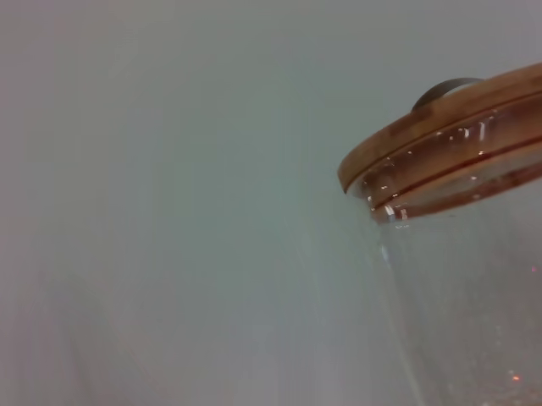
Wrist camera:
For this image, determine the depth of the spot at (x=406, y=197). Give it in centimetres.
approx. 26.3 cm
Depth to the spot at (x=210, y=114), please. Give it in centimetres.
approx. 53.9 cm
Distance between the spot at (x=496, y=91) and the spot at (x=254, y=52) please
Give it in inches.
approx. 11.8 in
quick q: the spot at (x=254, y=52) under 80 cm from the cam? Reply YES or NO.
YES
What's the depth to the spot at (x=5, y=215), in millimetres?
approx. 830 mm
